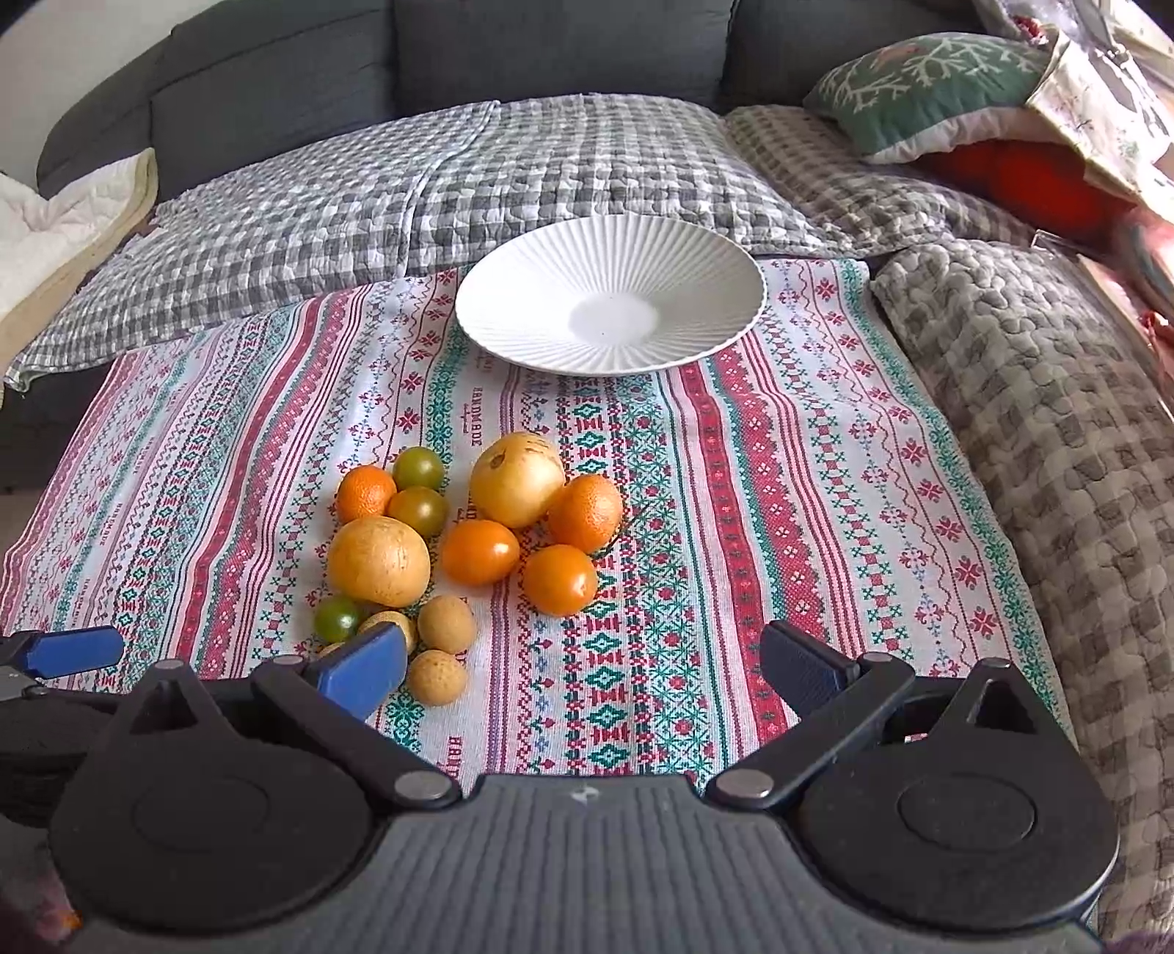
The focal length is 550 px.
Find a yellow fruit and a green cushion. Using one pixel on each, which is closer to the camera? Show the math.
Yellow fruit: at (515, 478), depth ≈ 25.8 cm
Green cushion: at (902, 124), depth ≈ 37.0 cm
Compare the depths: 25.8 < 37.0
Answer: yellow fruit
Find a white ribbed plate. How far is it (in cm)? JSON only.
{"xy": [593, 296], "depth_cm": 39.6}
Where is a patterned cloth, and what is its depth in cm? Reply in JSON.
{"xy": [992, 359], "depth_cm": 27.9}
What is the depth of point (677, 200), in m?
0.412
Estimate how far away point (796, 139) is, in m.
0.554
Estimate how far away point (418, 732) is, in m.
0.220
